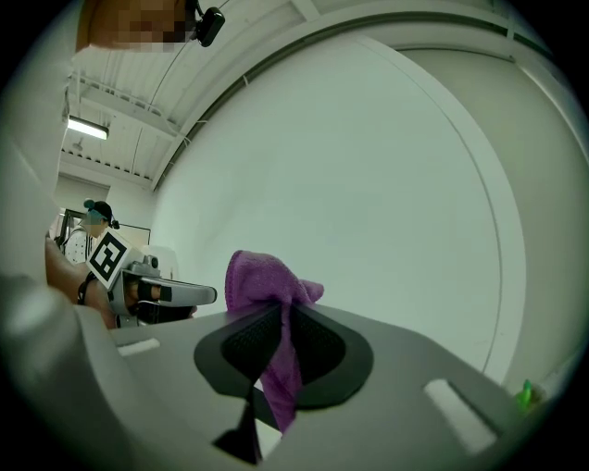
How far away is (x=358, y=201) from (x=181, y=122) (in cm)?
193.7

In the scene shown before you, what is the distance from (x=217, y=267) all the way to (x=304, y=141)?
0.61 m

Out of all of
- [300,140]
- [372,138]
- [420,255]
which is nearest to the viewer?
[420,255]

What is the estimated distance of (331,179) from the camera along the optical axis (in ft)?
1.13

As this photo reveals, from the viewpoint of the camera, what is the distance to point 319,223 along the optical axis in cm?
35.0

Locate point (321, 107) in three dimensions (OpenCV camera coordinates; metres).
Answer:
(0.097, -0.452, 0.386)

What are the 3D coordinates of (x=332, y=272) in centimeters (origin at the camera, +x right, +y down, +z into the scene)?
(8.8, 8.7, 31.6)

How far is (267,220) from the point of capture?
447 mm

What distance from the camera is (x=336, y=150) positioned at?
34.4 cm

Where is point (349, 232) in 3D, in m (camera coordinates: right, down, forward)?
(0.125, -0.006, 0.306)

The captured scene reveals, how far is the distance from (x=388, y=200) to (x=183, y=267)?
110.9 centimetres

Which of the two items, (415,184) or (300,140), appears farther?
(300,140)

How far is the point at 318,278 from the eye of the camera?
1.089 feet

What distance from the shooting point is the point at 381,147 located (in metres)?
0.28

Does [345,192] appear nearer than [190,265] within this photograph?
Yes

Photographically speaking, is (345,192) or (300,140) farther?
(300,140)

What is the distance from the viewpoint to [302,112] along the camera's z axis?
431 mm

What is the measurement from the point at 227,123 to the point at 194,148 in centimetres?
57.7

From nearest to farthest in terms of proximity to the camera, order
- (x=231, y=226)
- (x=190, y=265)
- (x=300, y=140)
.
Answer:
(x=300, y=140)
(x=231, y=226)
(x=190, y=265)

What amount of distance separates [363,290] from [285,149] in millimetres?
490

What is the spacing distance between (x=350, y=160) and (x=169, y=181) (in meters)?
2.21

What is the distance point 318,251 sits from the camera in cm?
34.2

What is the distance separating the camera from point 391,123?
10.35 inches
